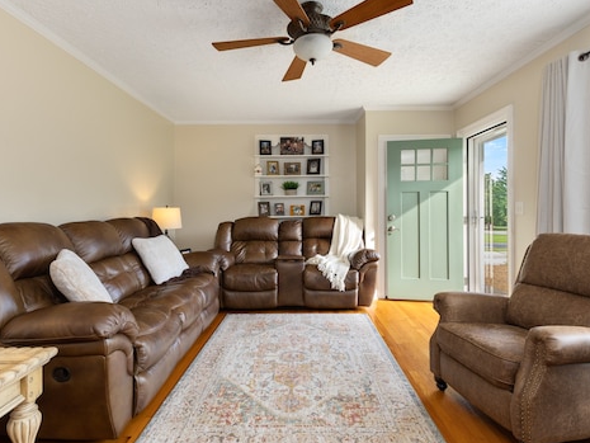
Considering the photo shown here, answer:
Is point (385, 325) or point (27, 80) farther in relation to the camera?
point (385, 325)

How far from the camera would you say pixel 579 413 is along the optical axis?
1563 mm

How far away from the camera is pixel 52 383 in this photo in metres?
1.63

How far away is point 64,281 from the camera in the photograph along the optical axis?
199cm

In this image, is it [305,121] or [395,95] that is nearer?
[395,95]

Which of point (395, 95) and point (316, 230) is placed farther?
point (316, 230)

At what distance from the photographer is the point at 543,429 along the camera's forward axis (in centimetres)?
154

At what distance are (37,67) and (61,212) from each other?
1.07 metres

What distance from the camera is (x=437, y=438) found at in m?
1.74

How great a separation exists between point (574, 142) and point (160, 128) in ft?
14.6

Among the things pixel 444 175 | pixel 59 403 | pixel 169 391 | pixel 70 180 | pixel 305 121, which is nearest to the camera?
pixel 59 403

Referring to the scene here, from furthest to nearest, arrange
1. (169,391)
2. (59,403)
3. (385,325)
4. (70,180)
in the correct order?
(385,325) > (70,180) > (169,391) > (59,403)

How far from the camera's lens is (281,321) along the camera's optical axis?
11.5 ft

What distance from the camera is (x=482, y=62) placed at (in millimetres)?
2982

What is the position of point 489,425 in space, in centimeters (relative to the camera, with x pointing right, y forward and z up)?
(105, 184, -110)

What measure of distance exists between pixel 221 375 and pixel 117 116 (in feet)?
9.01

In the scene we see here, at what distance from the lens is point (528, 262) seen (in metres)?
2.17

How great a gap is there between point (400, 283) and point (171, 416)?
314cm

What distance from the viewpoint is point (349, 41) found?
2.30 metres

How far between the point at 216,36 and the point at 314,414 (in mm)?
2595

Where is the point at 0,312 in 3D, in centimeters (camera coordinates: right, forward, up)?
(-141, 164, -43)

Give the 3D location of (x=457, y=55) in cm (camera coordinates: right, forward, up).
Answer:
(140, 283, 144)

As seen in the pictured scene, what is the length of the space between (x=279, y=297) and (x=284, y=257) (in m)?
0.57
